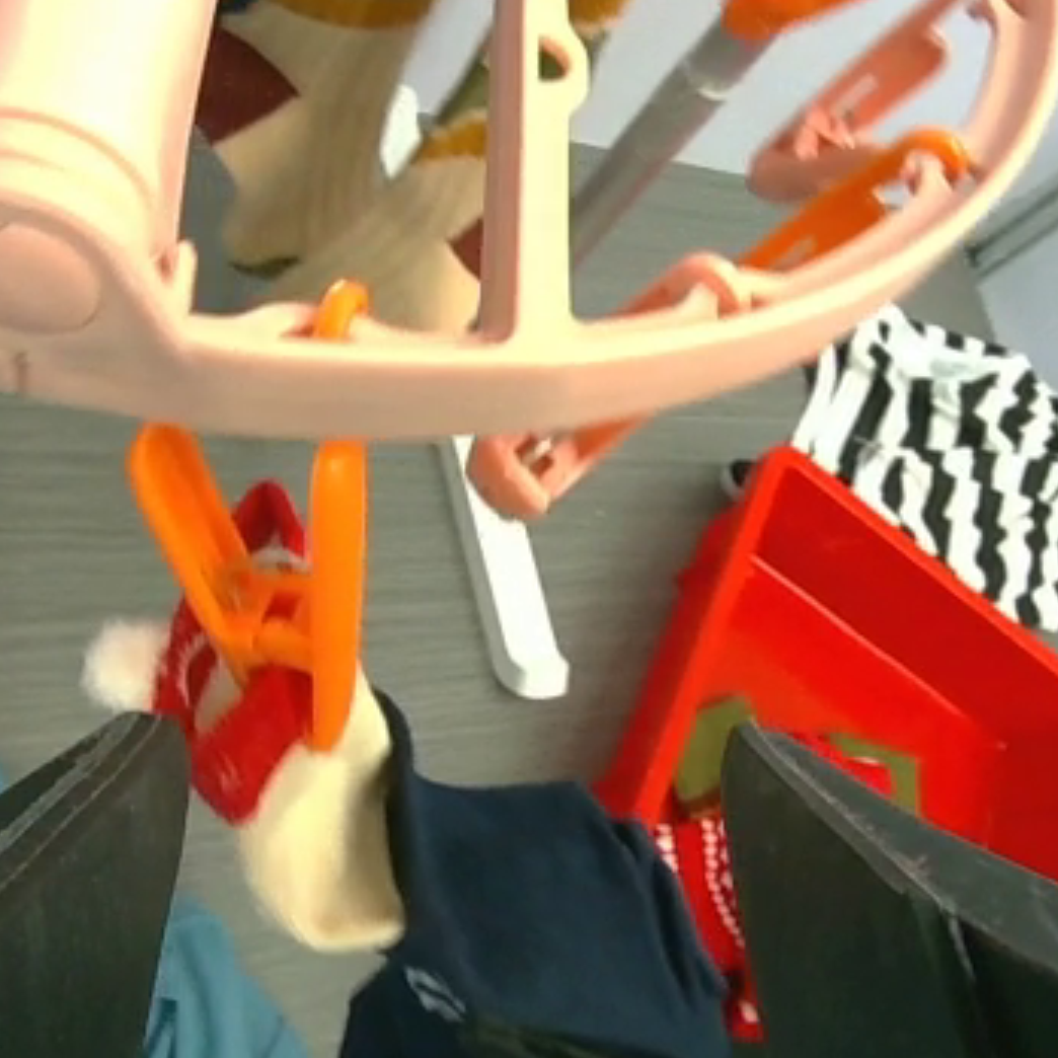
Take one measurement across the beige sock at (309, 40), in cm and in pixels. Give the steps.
Physical size: about 6.0 cm
Opposite edges: (240, 15), (400, 74)
Size in the image = sqrt((400 - 240)^2 + (74 - 15)^2) = 171 px
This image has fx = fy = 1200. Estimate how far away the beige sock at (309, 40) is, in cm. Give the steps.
Distance = focal length * physical size / size in the image = 1200 * 6.0 / 171 = 42.1 cm
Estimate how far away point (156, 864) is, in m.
0.13
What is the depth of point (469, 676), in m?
0.61
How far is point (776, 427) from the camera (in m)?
0.79
